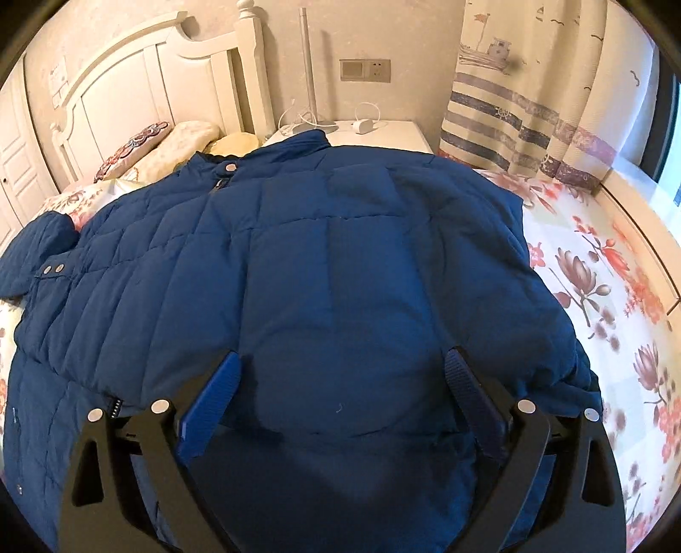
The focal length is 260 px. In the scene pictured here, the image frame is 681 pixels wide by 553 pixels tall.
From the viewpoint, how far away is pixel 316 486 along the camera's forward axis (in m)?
0.078

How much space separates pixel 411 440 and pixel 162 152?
0.980 metres

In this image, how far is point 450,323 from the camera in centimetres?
11.9

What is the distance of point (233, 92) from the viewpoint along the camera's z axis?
73.6cm

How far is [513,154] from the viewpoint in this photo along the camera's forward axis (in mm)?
448

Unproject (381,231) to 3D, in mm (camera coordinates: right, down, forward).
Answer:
(23, -30, 152)

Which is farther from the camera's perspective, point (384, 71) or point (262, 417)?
point (384, 71)

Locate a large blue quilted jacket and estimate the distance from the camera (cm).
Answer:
[324, 272], 13.6 cm

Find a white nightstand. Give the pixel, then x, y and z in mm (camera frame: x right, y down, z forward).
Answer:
(379, 130), at (121, -500, 760)

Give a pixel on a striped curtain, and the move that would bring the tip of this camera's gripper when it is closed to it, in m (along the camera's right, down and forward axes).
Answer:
(524,98), offset (0.398, -0.438, 0.233)

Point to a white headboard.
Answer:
(141, 81)

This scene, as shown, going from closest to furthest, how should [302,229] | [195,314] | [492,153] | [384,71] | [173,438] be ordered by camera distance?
[173,438] → [195,314] → [302,229] → [492,153] → [384,71]

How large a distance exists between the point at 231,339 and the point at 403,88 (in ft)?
3.235

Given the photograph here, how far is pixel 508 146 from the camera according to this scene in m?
0.480

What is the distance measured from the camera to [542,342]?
0.096m

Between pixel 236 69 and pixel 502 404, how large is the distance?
1.113 metres

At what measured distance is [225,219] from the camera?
17.3cm

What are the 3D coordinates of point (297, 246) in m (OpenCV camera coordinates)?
(-0.026, -0.020, 0.149)

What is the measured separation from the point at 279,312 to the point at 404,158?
0.169m

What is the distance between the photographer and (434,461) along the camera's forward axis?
0.083m

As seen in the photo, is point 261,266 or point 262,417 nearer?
point 262,417
